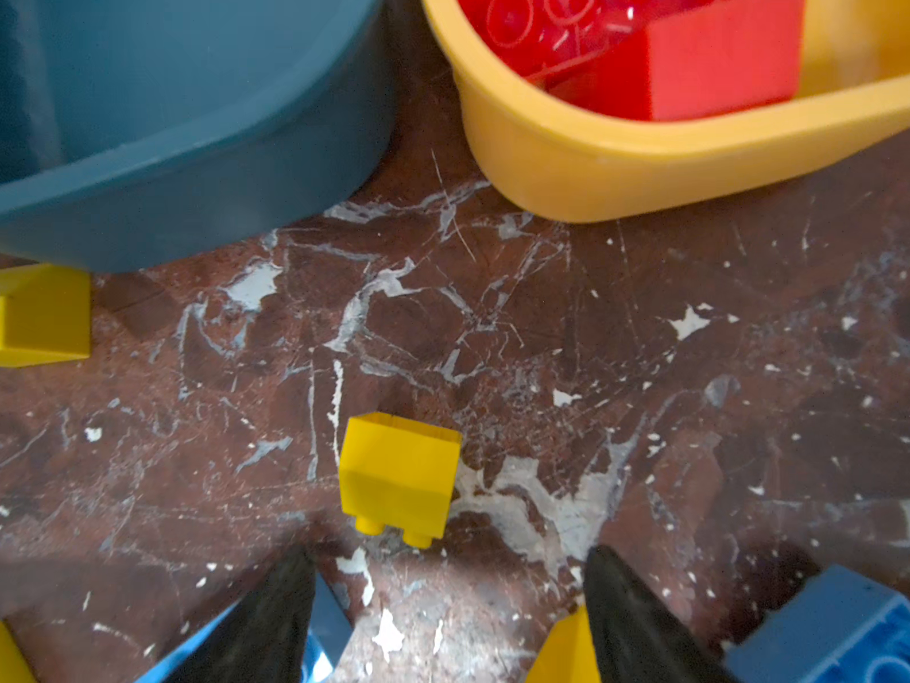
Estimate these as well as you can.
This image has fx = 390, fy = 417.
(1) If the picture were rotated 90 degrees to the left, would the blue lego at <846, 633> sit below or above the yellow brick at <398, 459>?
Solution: Above
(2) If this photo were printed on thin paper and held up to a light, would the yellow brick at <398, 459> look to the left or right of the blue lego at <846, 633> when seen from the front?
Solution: Left
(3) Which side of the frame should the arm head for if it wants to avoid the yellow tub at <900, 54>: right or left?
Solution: Left
